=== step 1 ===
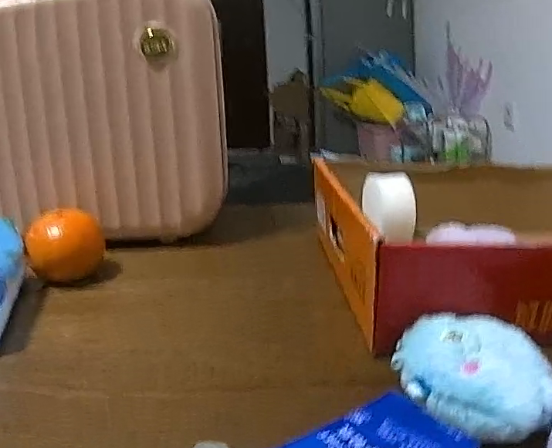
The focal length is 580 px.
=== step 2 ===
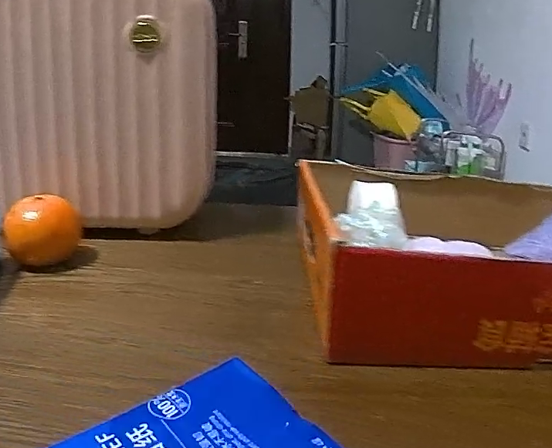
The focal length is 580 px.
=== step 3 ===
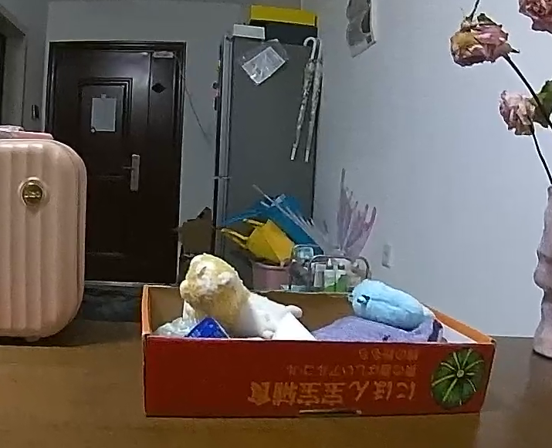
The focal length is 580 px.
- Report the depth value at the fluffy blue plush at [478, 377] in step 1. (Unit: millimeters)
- 246mm.
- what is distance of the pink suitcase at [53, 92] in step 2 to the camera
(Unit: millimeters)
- Maybe 459mm.
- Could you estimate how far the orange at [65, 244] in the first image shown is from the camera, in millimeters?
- Approximately 420mm.
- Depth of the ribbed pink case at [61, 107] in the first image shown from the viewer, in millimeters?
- Maybe 459mm.
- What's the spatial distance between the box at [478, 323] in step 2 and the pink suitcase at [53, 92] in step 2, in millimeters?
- Around 375mm, point to point.
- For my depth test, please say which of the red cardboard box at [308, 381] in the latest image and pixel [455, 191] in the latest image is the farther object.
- Farther: pixel [455, 191] in the latest image
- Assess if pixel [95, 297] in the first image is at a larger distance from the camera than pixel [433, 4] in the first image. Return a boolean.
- false
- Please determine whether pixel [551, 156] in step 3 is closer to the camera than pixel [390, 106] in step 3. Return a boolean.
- true
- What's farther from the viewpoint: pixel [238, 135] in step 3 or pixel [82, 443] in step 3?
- Pixel [238, 135] in step 3 is the farther one.
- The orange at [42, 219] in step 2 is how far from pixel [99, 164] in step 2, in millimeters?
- My estimate is 82mm.
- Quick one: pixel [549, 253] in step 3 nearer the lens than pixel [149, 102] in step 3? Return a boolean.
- true
